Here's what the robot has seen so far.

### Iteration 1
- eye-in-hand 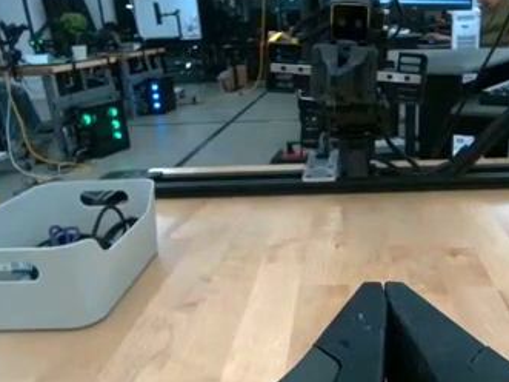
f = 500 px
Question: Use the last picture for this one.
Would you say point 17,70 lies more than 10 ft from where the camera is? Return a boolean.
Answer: True


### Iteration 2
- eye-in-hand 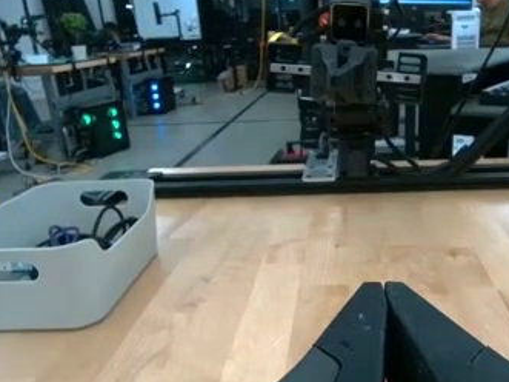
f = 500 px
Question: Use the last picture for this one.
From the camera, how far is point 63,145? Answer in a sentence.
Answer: The estimated depth of point 63,145 from the camera is 15.6 ft.

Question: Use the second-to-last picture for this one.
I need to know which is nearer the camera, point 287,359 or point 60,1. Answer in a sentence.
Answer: Of point 287,359 and point 60,1, the one in front from the camera's view is point 287,359.

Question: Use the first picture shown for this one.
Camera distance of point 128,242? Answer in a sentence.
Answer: The picture puts point 128,242 at a depth of 1.7 ft.

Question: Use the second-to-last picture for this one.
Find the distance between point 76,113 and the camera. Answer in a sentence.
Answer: By my estimate, point 76,113 is 15.7 ft from the camera.

